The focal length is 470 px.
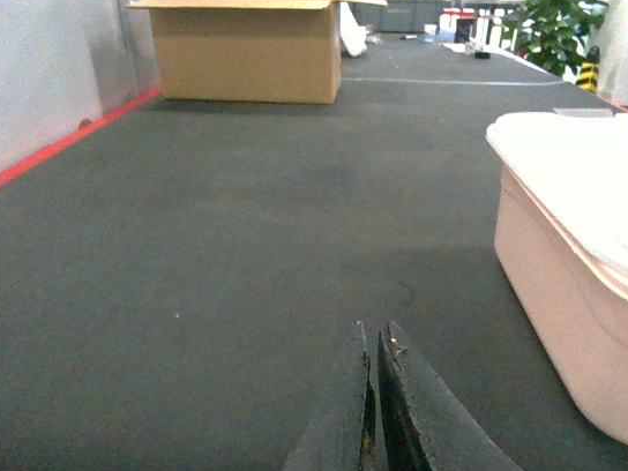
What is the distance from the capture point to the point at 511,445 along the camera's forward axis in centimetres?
33.1

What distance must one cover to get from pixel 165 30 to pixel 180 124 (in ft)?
0.957

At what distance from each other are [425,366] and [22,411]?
40.1 cm

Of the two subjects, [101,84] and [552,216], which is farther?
[101,84]

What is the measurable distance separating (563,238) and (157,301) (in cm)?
38.5

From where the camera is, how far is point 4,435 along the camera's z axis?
1.175 ft

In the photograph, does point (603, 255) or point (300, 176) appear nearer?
point (603, 255)

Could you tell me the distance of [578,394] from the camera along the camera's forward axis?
343 millimetres

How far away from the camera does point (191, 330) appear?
45.1 centimetres

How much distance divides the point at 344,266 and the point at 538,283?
0.214 m

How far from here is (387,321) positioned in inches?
17.82

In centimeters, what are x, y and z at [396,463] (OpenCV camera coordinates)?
(1.4, 3.8, 7.7)

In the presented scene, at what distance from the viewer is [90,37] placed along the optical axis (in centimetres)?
109.9

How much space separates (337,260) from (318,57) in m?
0.780

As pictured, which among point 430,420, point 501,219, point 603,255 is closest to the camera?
point 430,420

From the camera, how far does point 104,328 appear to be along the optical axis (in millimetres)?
456

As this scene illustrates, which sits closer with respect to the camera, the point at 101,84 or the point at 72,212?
the point at 72,212

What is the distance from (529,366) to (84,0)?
1.173 m

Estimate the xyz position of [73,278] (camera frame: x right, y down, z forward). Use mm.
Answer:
(-269, 49, 532)

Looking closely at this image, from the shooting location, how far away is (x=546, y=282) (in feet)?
1.268

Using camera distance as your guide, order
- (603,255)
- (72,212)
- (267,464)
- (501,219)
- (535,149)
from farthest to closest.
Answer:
(72,212)
(501,219)
(535,149)
(267,464)
(603,255)

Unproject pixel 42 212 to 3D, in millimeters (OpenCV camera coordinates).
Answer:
(-391, -32, 687)

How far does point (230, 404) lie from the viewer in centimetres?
37.4
